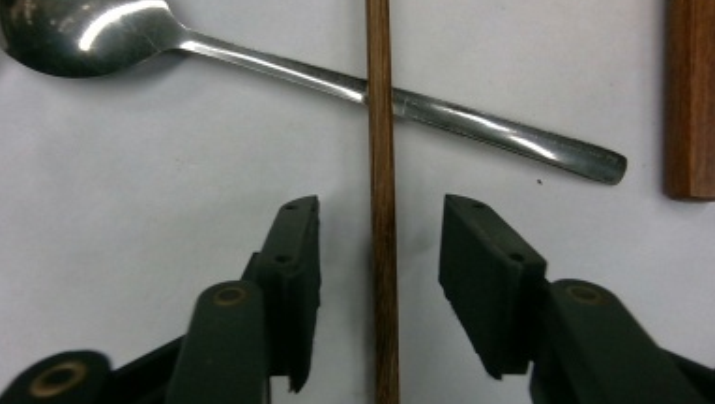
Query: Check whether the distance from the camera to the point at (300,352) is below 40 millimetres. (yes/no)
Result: No
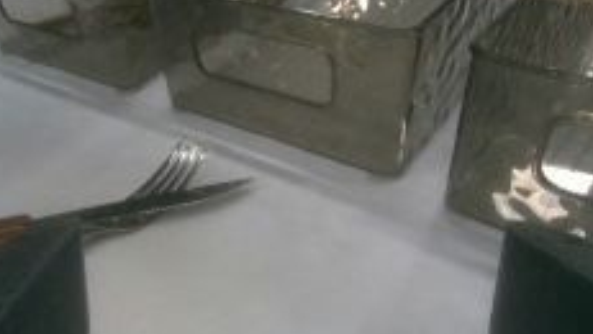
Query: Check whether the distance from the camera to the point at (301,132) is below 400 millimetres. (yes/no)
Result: Yes
